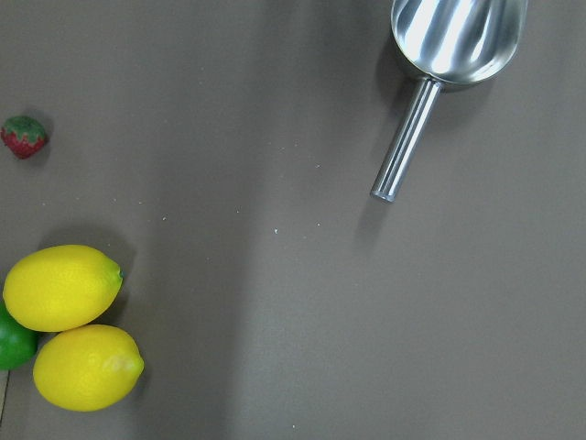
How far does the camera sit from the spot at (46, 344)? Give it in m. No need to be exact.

0.34 metres

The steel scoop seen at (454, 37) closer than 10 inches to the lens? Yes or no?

No

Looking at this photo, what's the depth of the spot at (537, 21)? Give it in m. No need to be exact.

0.34 metres

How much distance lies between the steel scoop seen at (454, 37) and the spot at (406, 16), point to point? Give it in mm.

44 millimetres

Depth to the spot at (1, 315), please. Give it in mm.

339 millimetres

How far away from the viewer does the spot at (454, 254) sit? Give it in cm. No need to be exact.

36 centimetres

